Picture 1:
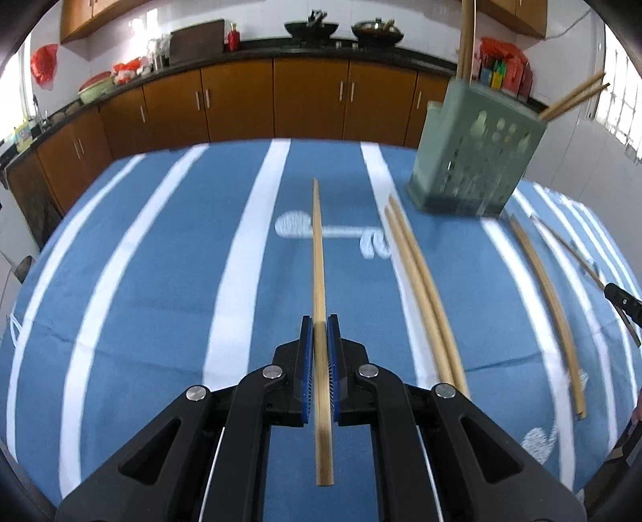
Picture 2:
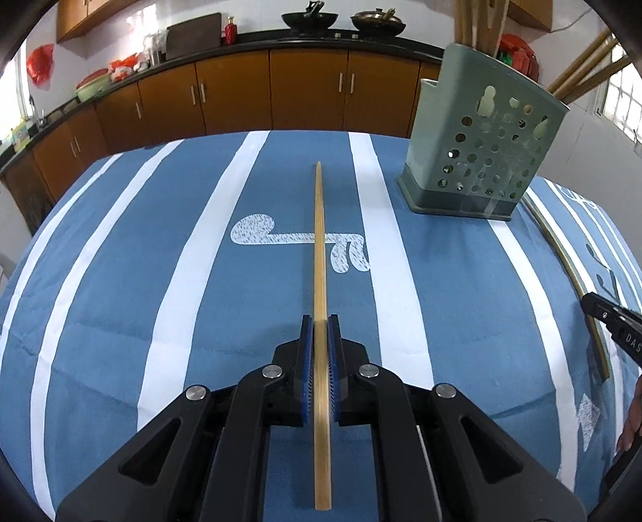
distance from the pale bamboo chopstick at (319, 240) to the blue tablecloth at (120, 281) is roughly 15 centimetres
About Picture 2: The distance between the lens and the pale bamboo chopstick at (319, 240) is 16 centimetres.
